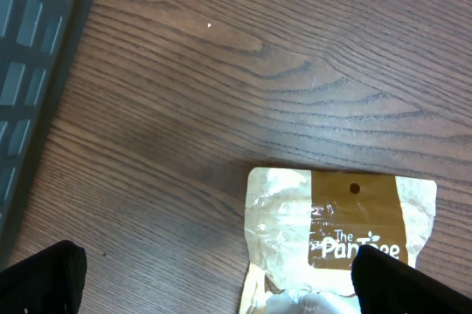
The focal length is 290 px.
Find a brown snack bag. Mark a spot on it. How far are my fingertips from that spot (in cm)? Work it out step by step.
Where the fingertips would meet: at (212, 258), depth ~ 9.5 cm
Brown snack bag: at (320, 213), depth ~ 18.8 cm
Ahead = object depth - fingertip depth = 18.8 - 9.5 = 9.3 cm
Right of the fingertips ~ 7.1 cm
Down from the fingertips ~ 0.3 cm
Straight-line distance = sqrt(ahead**2 + right**2 + down**2) = sqrt(9.3**2 + 7.1**2 + 0.3**2) = 11.7 cm
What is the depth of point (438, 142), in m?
0.219
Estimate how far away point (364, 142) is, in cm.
22.3
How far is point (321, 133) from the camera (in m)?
0.225
